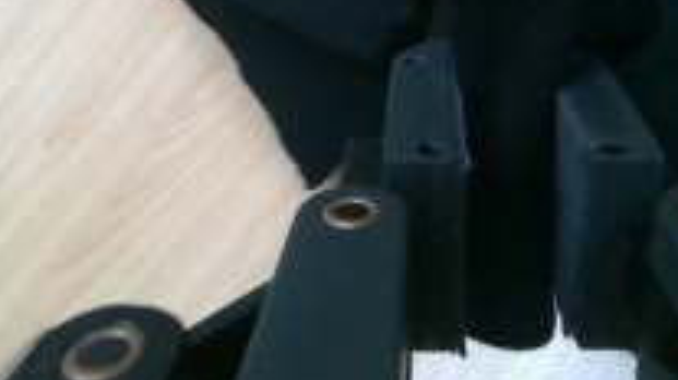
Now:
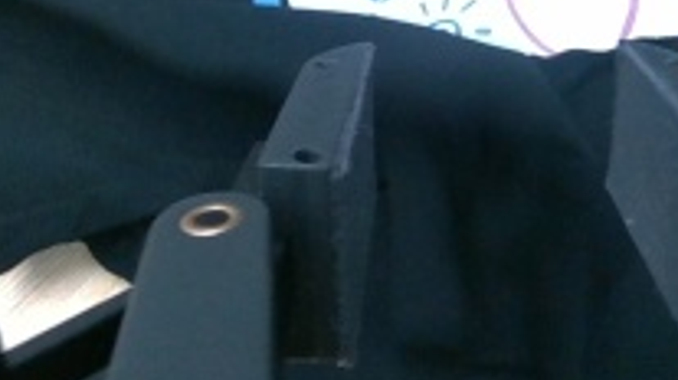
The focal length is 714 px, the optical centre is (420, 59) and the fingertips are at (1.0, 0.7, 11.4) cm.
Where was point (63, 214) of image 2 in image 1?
[353, 130]
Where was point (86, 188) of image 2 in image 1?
[367, 104]
